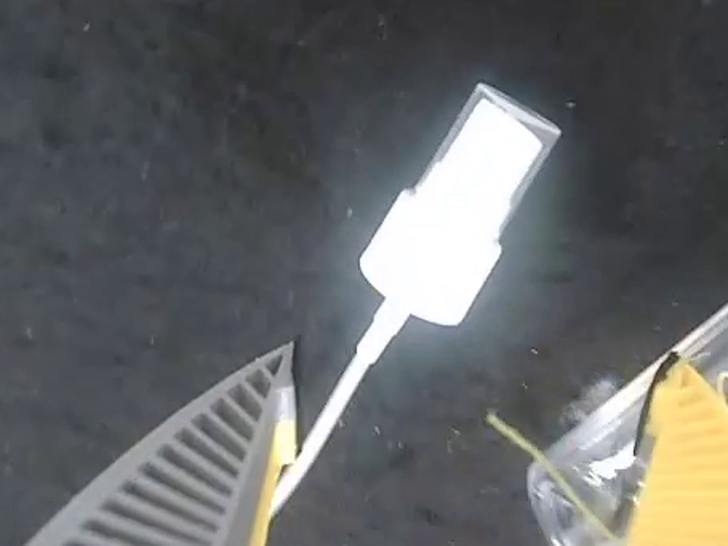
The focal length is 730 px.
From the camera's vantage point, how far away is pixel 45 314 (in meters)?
0.201

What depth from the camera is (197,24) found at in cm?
16.3

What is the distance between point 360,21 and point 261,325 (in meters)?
0.079

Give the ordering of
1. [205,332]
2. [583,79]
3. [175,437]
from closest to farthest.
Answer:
[175,437]
[583,79]
[205,332]

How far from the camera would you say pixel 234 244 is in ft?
0.598

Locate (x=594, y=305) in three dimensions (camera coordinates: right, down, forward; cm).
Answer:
(5.3, 0.7, 16.7)

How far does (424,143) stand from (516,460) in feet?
0.279

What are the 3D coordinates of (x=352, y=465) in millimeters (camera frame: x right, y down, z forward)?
(-3, 51, 196)

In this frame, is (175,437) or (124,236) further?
(124,236)

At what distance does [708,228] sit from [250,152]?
10.4 cm

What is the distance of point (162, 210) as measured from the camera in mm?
183

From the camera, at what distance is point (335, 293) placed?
179 mm

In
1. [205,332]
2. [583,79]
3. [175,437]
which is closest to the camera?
[175,437]

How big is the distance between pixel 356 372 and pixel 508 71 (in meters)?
0.079

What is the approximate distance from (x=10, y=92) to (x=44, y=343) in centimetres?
6.9

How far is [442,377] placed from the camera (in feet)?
0.592

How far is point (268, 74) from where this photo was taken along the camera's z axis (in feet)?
0.538

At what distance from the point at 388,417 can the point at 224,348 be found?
0.047 m

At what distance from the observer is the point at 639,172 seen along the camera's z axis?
0.153 meters

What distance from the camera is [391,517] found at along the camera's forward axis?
201 mm

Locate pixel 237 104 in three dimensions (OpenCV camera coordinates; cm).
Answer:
(-2.9, -3.9, 16.8)

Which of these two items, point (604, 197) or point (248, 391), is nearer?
point (248, 391)
